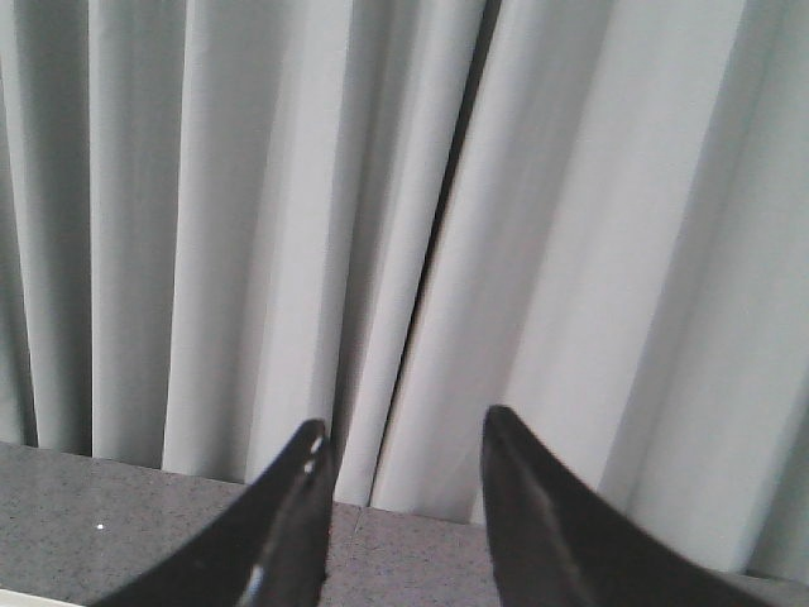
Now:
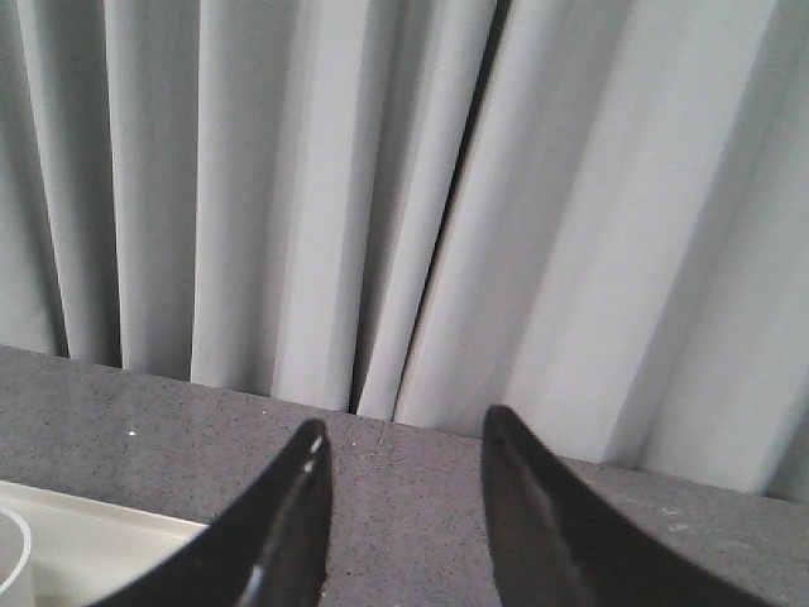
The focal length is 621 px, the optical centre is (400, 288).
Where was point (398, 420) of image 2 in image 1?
[375, 505]
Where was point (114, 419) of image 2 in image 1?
[82, 511]
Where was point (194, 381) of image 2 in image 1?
[165, 469]
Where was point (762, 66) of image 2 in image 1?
[708, 158]
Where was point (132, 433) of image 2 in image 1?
[100, 526]
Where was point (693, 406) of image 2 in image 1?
[668, 483]
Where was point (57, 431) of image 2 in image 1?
[22, 526]
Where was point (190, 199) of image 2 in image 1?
[166, 285]
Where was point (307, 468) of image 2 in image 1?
on the gripper
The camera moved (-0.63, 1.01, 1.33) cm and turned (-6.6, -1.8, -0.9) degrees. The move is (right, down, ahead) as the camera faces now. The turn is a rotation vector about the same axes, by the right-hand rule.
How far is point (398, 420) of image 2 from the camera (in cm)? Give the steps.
In image 1: (375, 505)
Lens distortion: small
Without the rotation = (375, 505) rotated by (6.6, 1.8, 0.9) degrees = (392, 427)
Disparity in y = 427 − 420 = 7 px, too small to triangulate
Estimated depth ≈ 70.8 cm
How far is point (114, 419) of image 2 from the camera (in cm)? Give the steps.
In image 1: (82, 511)
Lens distortion: small
Without the rotation = (82, 511) rotated by (6.6, 1.8, 0.9) degrees = (113, 426)
Disparity in y = 426 − 419 = 7 px, too small to triangulate
Estimated depth ≈ 64.4 cm
